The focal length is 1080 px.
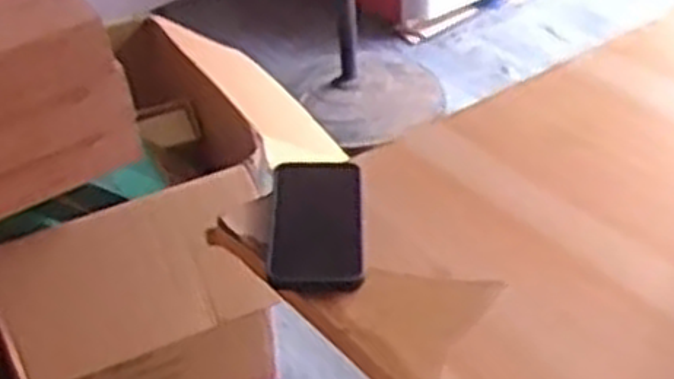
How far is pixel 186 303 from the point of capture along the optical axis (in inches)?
59.94

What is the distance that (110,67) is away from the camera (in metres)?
1.333

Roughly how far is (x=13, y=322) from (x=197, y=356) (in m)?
0.325

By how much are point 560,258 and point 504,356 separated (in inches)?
5.15

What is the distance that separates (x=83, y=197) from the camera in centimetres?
151.6

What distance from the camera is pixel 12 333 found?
57.90 inches

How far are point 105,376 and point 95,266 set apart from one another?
224mm

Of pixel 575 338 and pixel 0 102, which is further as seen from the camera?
pixel 0 102

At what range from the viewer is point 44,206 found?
1.423m

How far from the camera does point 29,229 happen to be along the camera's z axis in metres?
1.450

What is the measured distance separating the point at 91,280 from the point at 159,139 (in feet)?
1.408

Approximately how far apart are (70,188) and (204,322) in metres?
0.277

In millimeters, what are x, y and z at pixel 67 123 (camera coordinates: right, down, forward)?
(-338, -83, 1337)

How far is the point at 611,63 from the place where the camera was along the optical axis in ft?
3.779

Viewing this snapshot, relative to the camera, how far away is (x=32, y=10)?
1376 mm

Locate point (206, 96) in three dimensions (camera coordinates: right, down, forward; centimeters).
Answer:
(-22.9, -16.2, 188.5)

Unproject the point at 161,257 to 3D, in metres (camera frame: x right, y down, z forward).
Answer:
(-0.250, 0.096, 1.514)

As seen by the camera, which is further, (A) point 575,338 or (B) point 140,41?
(B) point 140,41

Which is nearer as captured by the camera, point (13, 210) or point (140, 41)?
point (13, 210)

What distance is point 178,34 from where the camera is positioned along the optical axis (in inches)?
83.80

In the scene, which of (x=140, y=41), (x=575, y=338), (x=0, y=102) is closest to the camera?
(x=575, y=338)

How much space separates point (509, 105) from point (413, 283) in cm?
29.4

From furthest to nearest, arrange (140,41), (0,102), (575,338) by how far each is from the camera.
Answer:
(140,41) > (0,102) > (575,338)
